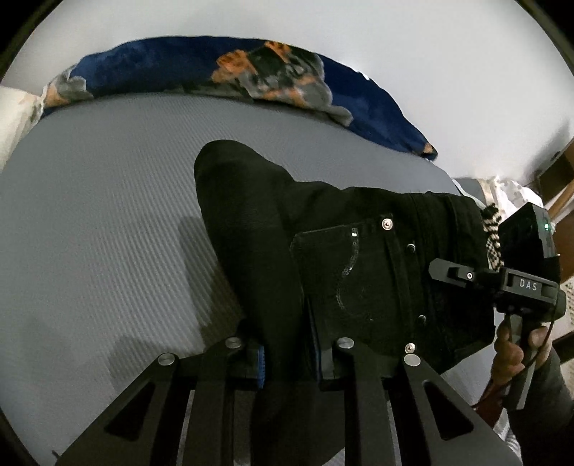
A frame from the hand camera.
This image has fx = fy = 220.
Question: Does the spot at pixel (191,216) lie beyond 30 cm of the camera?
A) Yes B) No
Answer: B)

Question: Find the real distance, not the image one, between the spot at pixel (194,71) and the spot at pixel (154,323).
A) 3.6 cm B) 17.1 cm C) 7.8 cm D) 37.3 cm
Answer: D)

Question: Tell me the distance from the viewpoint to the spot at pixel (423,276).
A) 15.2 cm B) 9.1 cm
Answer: A)

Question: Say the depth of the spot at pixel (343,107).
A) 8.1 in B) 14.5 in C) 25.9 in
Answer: B)

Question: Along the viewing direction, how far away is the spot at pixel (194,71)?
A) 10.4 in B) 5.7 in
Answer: A)

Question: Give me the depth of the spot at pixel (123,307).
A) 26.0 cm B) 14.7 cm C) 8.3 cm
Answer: B)

